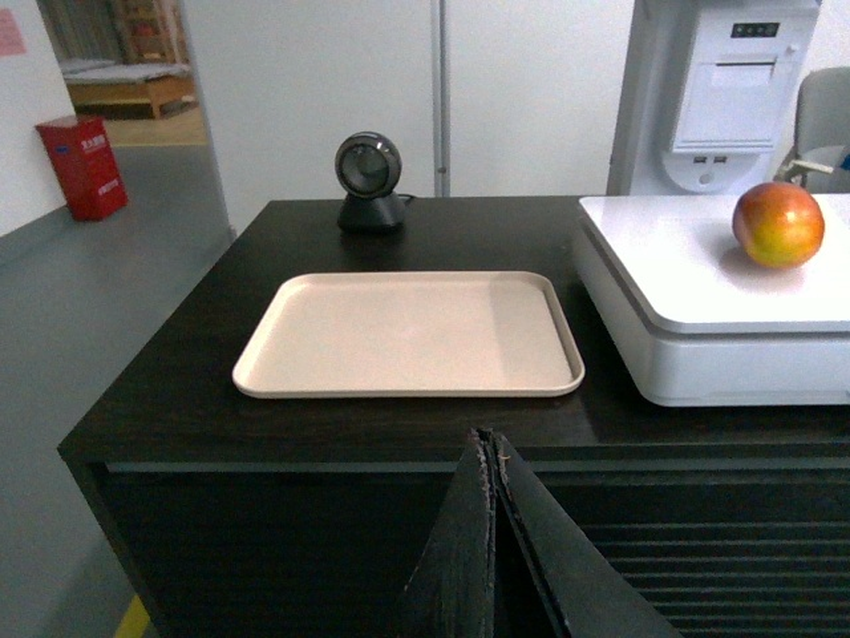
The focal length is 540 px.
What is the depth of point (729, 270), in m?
0.440
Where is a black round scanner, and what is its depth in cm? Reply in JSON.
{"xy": [367, 178], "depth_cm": 73.7}
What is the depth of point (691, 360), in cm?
38.2
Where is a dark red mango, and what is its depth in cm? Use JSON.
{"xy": [776, 223], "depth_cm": 41.3}
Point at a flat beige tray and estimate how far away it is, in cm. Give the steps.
Location: (409, 331)
Edges: (251, 335), (571, 333)
Apparent size = sqrt((571 - 251)^2 + (335 - 333)^2) = 320 px
True size ≈ 30.3 cm
Depth = focal length * true size / apparent size = 540 * 30.3 / 320 = 51.1 cm
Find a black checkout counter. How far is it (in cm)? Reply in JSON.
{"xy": [266, 238], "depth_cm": 75.0}
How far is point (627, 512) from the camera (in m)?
0.423
